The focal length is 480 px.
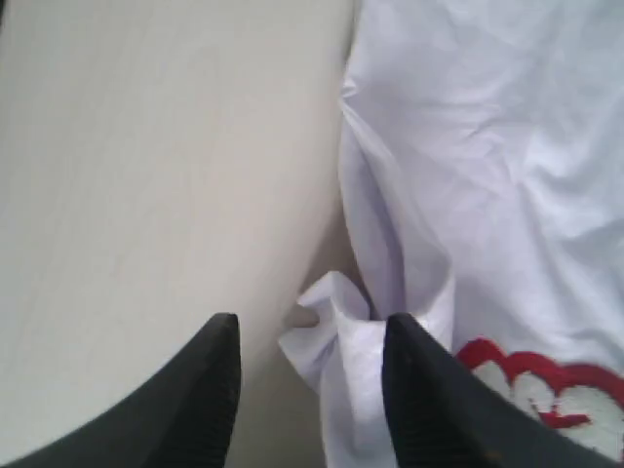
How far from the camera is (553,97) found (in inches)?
9.73

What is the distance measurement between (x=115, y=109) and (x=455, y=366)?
0.161 meters

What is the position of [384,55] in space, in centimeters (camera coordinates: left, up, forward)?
(-3.4, 7.3, 21.9)

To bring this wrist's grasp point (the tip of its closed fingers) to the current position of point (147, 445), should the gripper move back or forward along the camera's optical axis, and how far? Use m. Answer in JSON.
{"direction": "back", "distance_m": 0.055}

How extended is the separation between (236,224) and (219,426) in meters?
0.122

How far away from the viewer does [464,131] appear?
0.235 m

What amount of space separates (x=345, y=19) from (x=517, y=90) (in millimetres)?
94

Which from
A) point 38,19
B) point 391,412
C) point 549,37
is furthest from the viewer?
point 549,37

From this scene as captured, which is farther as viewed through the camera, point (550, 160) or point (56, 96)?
point (550, 160)

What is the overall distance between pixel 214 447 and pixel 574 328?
240 mm

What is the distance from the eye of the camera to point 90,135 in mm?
190

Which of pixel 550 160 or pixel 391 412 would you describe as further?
pixel 550 160

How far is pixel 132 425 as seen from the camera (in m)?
0.070

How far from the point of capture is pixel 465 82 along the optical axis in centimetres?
23.1

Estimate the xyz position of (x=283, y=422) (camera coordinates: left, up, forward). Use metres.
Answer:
(0.013, -0.101, 0.235)

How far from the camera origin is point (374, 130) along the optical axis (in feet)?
0.734

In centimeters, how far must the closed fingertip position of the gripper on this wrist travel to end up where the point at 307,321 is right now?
11.1

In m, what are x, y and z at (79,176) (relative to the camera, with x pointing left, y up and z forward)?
(0.091, 0.015, 0.191)

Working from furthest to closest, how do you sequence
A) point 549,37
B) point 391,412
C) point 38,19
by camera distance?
point 549,37, point 38,19, point 391,412

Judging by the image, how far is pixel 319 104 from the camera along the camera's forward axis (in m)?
0.215

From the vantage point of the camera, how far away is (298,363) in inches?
8.64

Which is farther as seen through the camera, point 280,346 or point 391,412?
point 280,346

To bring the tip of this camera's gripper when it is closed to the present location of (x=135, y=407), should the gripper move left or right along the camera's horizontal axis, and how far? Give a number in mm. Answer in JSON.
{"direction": "left", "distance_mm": 27}

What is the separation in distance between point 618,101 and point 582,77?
0.028 m

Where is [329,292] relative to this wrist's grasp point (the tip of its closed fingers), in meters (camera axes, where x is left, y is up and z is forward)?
(-0.009, -0.002, 0.095)

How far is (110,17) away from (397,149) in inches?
5.23

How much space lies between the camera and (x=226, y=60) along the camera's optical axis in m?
0.200
